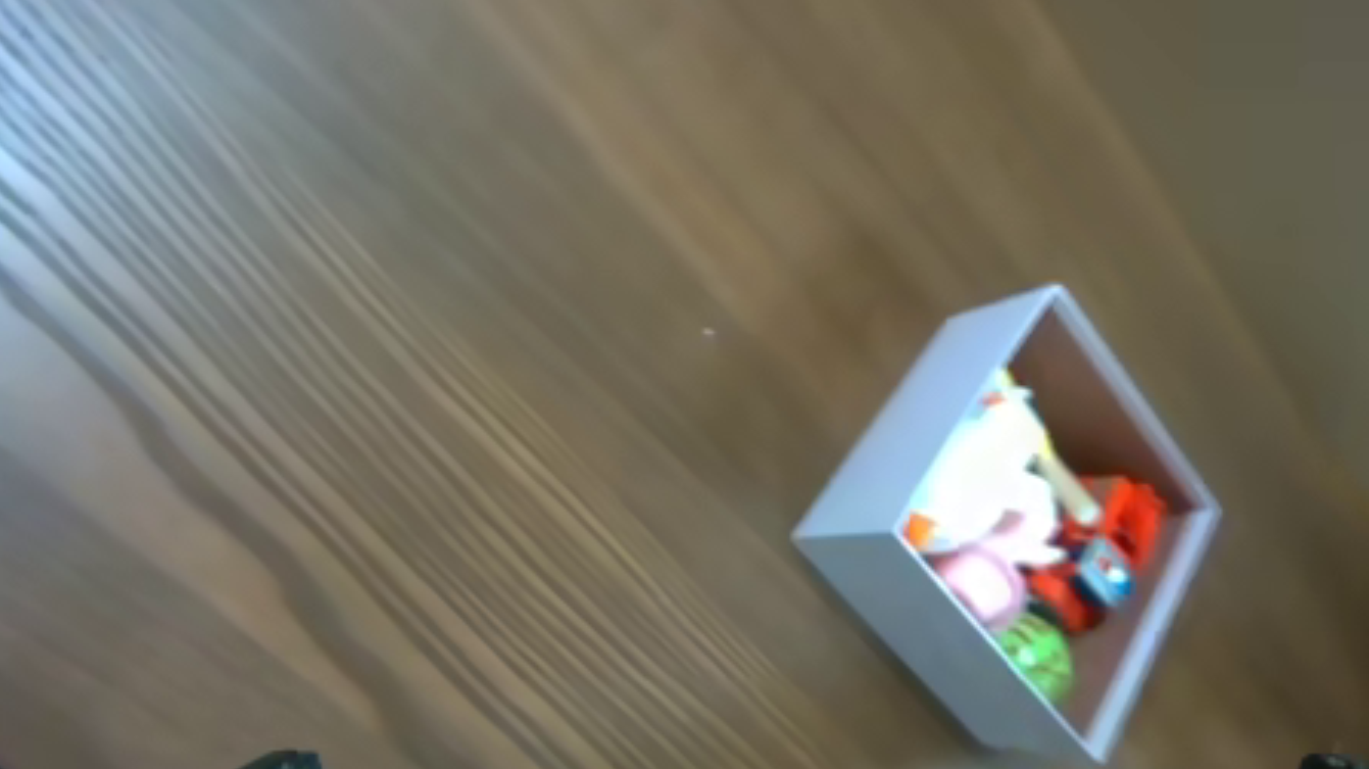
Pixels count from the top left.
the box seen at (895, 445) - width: 220mm
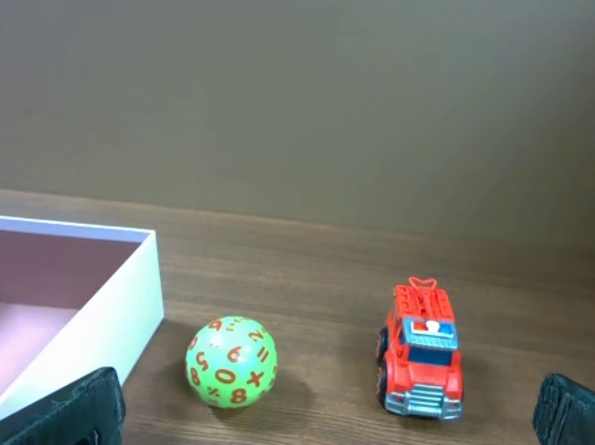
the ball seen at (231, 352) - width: 62mm
